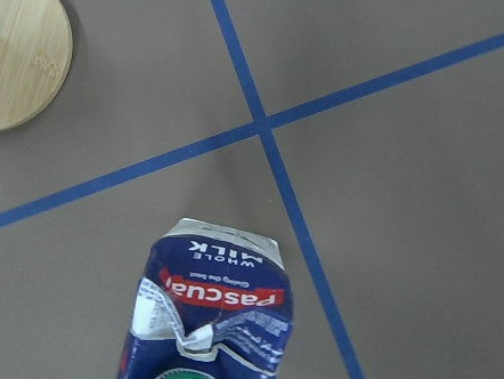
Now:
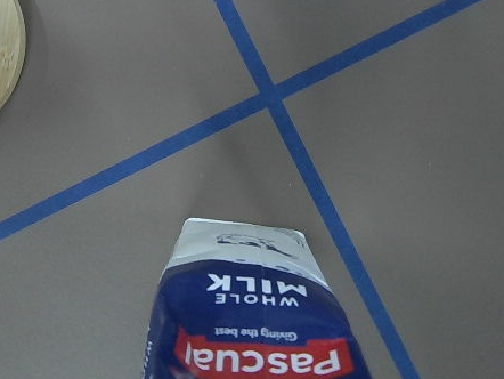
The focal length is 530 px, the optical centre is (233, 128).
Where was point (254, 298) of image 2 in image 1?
[222, 258]
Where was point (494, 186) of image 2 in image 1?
[441, 222]
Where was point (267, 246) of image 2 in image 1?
[241, 237]
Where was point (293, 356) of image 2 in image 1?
[243, 295]
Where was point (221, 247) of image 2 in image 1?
[205, 231]
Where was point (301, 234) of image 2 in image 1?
[275, 242]
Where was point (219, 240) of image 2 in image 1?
[204, 228]
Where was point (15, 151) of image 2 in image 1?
[49, 145]
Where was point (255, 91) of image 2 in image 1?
[250, 120]
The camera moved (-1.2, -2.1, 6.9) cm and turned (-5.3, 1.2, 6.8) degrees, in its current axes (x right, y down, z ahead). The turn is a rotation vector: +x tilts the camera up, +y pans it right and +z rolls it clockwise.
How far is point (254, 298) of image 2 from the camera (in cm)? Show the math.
Match in image 1: (222, 258)
Lens distortion: small
Corrected for the turn = (222, 258) rotated by (5.3, -1.2, -6.8) degrees = (224, 208)
Parallax in y = 208 - 298 = -90 px
Pixels from centre = 208 - 128 = 80 px
Depth = (focal length × move down - pixels from centre × move ahead) / parallax = (530 × (-2.1) - 80 × 6.9) / (-90) = (-1113 - 552) / (-90) = -1665 / (-90) = 18.5 cm
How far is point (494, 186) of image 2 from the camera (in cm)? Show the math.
Match in image 1: (441, 222)
Lens distortion: small
Corrected for the turn = (441, 222) rotated by (5.3, -1.2, -6.8) degrees = (433, 148)
Parallax in x = 433 - 494 = -61 px
Pixels from centre = 433 - 233 = 200 px
Depth = (focal length × move right - pixels from centre × move ahead) / parallax = (530 × (-1.2) - 200 × 6.9) / (-61) = (-636 - 1380) / (-61) = -2016 / (-61) = 33.0 cm
